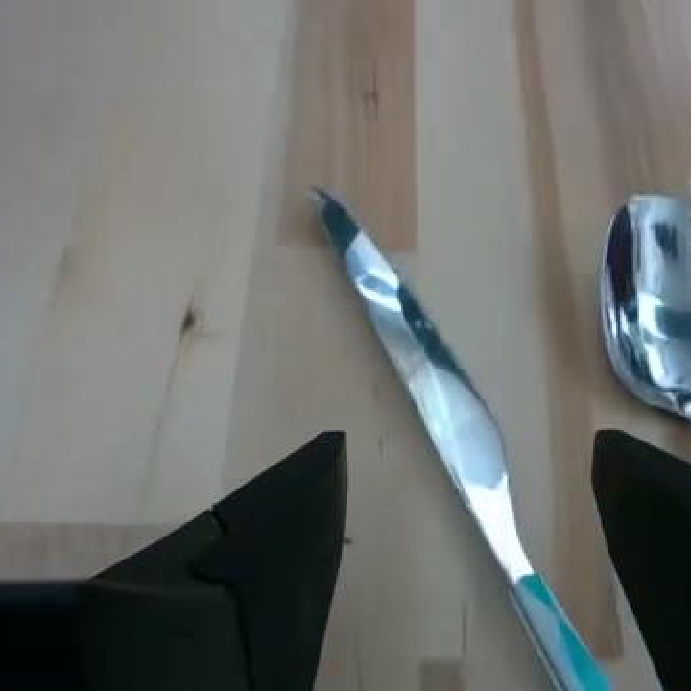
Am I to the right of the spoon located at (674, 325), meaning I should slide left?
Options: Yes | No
No
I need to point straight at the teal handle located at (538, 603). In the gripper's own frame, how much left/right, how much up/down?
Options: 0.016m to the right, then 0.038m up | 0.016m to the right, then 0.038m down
0.016m to the right, then 0.038m down
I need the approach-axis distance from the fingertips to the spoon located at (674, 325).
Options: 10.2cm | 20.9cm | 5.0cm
5.0cm
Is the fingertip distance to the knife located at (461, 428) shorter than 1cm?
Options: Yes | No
No
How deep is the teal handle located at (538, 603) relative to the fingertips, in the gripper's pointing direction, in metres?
0.007m
